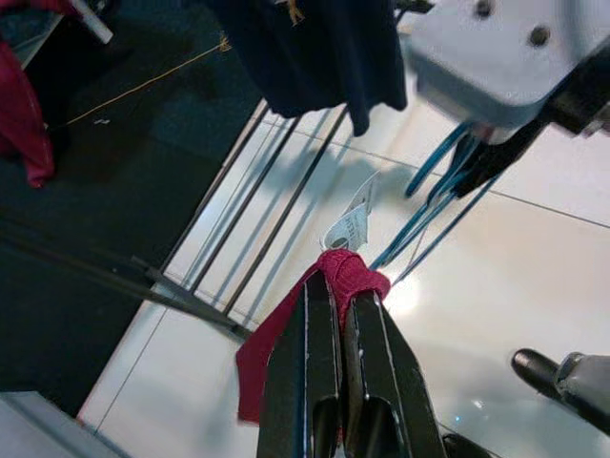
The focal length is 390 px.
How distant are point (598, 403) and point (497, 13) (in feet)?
1.780

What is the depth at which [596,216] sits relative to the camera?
34.43 inches

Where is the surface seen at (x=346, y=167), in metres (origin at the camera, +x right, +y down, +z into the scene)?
(0.114, -0.158, 1.070)

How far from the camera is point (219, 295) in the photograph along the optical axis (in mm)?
1015

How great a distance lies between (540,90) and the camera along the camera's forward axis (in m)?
0.129

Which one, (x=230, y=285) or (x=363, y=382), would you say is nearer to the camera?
(x=363, y=382)

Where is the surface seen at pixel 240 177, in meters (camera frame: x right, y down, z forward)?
(-0.189, -0.134, 1.117)

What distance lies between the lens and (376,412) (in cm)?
6.7

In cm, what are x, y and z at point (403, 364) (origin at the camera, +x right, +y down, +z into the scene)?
(1.9, 2.7, 7.3)

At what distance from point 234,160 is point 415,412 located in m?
1.120

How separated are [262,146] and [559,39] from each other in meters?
1.050

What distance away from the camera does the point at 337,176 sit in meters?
1.069

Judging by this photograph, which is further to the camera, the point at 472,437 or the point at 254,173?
the point at 254,173

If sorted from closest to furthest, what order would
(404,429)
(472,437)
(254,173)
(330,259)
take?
(404,429) → (330,259) → (472,437) → (254,173)

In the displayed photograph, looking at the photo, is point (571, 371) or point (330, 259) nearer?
point (330, 259)

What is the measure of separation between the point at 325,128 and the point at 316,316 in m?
1.085

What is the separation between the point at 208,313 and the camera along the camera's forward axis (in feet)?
2.405

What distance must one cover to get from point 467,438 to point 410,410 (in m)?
0.912

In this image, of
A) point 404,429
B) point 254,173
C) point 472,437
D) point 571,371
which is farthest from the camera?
point 254,173

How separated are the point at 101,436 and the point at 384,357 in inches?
46.12

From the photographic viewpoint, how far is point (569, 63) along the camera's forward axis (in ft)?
0.417

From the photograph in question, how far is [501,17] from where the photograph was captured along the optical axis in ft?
0.435

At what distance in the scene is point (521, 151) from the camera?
220 mm
